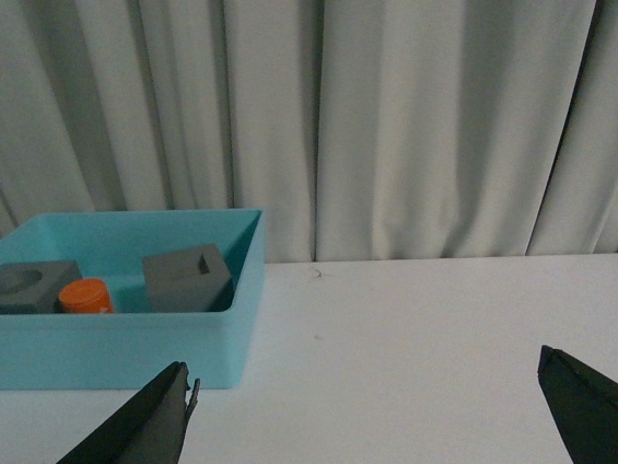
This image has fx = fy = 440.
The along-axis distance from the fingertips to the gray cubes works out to 32.6 cm.
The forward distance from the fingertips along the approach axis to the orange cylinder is 29.9 cm.
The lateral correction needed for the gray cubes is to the left.
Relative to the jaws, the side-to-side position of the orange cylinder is 24.5 cm to the left.
